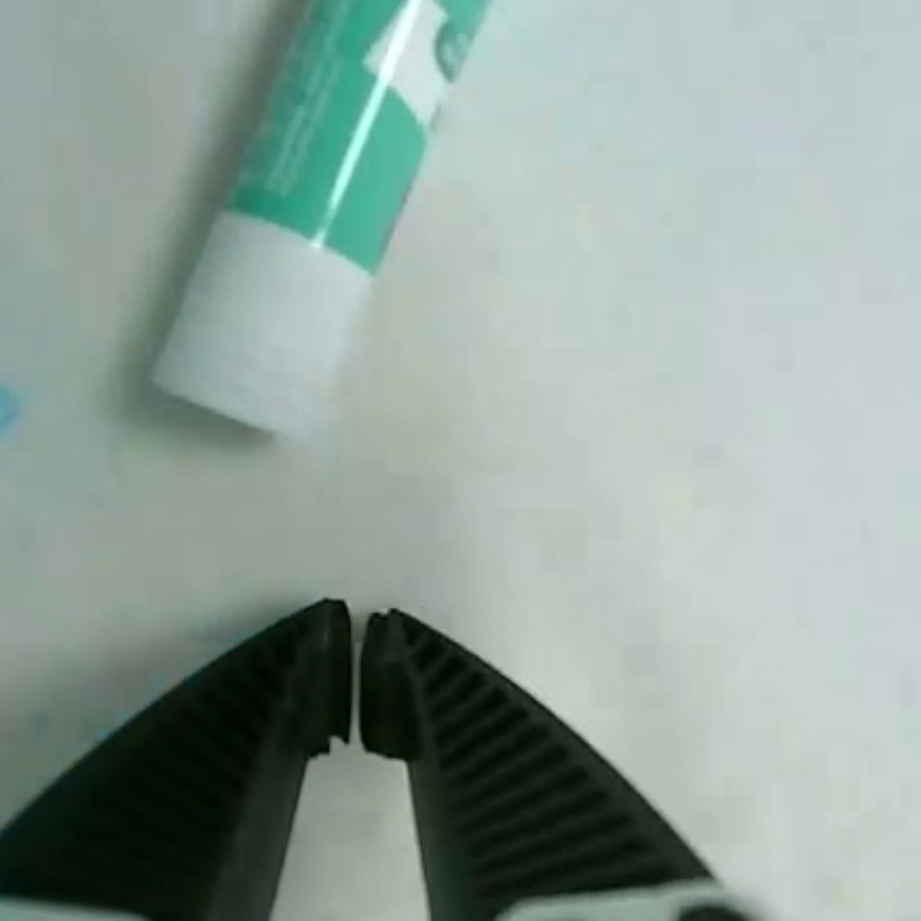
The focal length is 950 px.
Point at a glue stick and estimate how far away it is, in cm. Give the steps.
Pixel: (326, 191)
Edges: (243, 162), (393, 224)
Size in the image = √((393 − 243)² + (224 − 162)²) = 162 px
Actual size ≈ 2.3 cm
Depth = focal length × actual size ÷ size in the image = 950 × 2.3 ÷ 162 = 13.5 cm
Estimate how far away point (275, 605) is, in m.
0.141
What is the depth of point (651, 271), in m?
0.139
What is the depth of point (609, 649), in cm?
13.9
